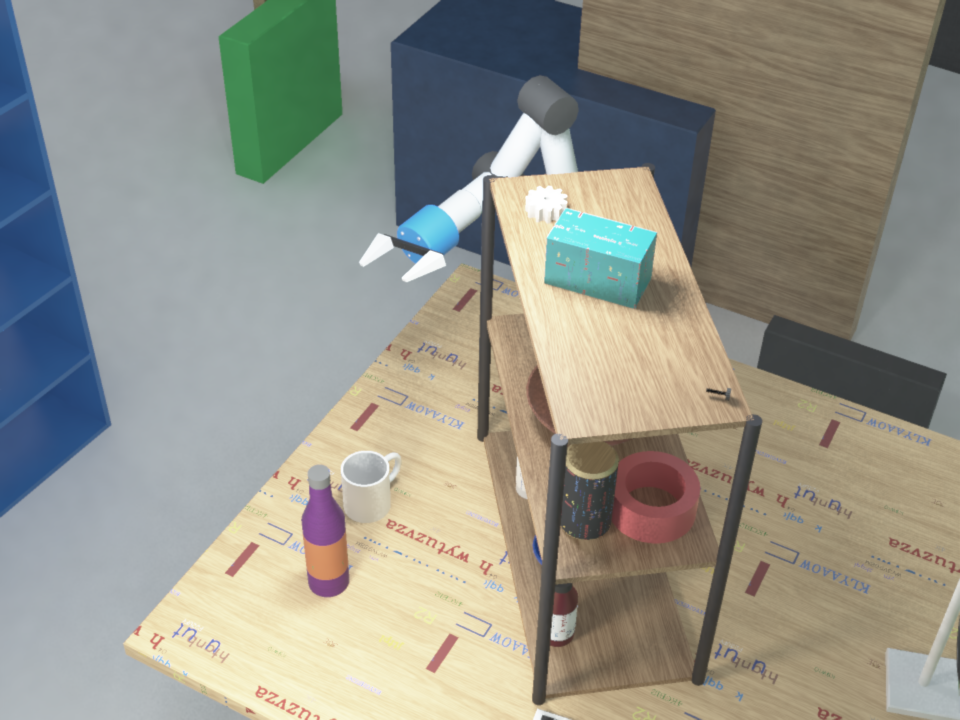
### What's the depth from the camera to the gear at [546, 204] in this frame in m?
I'd estimate 1.78 metres.

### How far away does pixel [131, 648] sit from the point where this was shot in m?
Estimated at 1.90 metres.

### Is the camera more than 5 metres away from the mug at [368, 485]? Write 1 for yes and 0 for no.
0

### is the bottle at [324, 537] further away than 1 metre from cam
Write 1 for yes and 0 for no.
1

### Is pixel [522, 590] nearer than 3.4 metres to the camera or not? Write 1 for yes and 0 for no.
1

